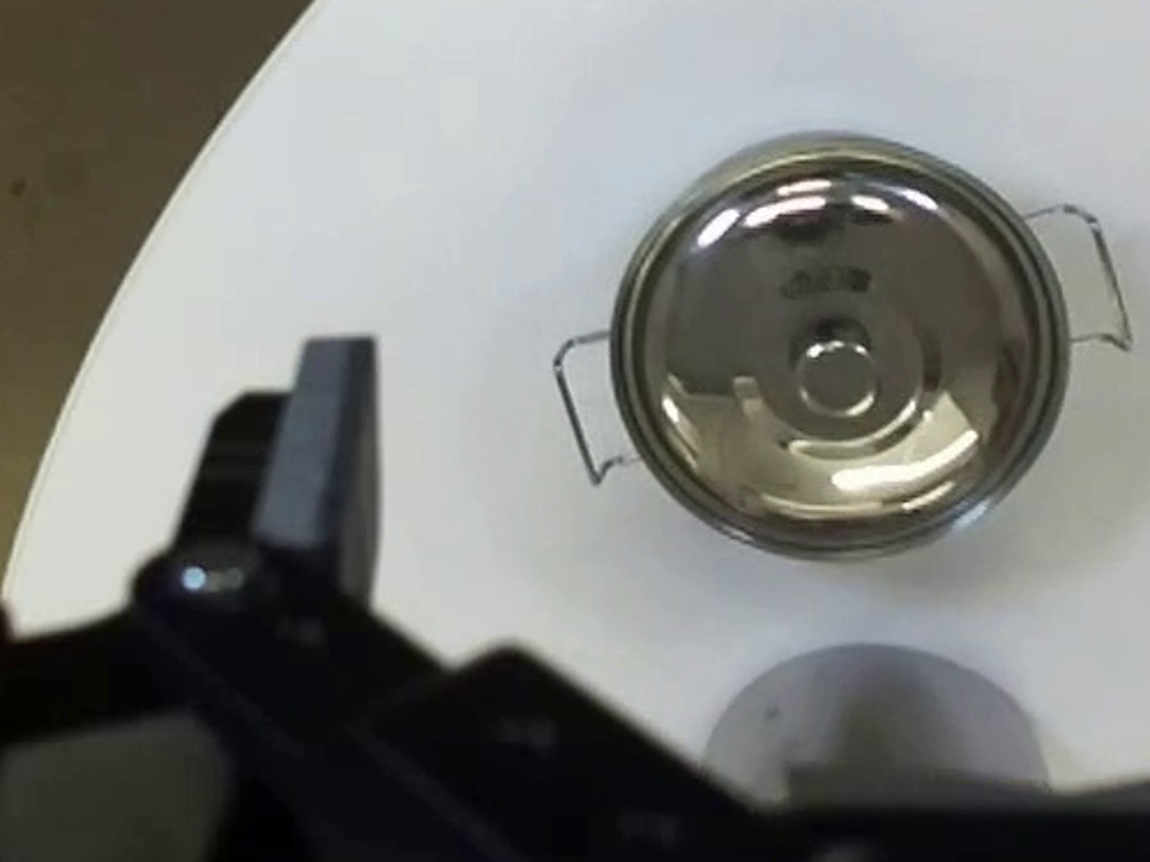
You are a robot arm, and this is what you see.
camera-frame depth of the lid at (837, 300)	34 cm
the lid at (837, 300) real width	9 cm
